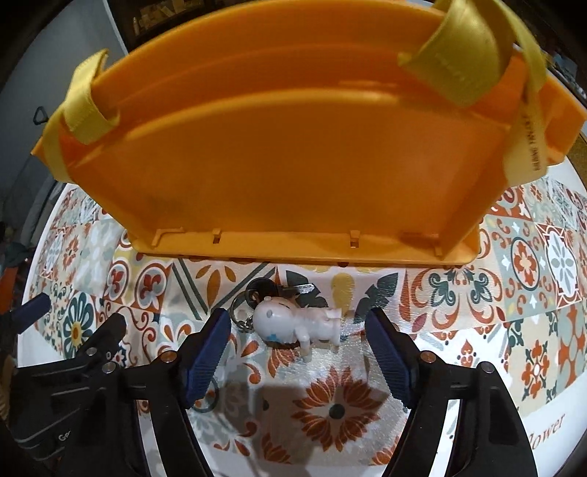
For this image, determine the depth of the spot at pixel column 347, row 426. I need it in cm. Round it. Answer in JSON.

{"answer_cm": 11}

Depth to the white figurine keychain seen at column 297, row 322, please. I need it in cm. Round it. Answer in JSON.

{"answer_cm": 12}

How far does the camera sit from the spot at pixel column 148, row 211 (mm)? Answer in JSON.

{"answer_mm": 133}

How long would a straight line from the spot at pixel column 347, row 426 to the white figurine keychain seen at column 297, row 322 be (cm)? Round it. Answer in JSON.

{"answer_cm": 8}

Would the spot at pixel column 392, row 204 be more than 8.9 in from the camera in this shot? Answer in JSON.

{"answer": false}

